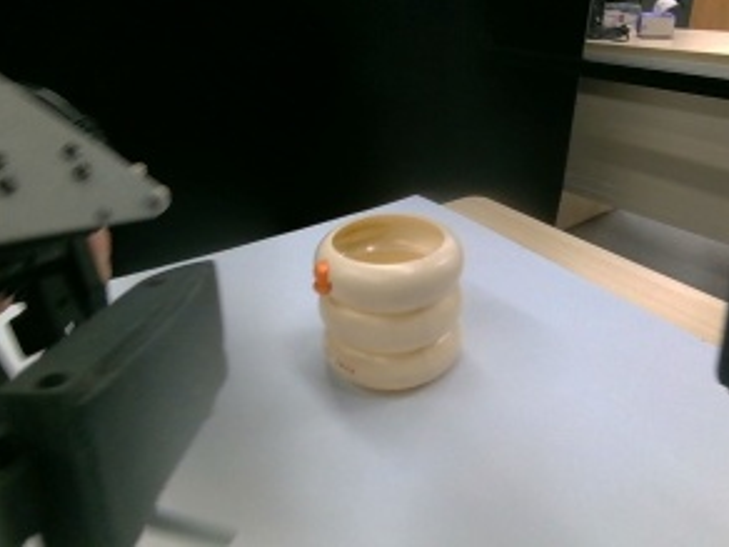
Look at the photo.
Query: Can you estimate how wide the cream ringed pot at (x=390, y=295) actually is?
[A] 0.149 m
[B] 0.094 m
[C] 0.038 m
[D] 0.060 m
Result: [B] 0.094 m
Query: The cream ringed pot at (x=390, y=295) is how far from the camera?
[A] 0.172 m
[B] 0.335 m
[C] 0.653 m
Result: [B] 0.335 m
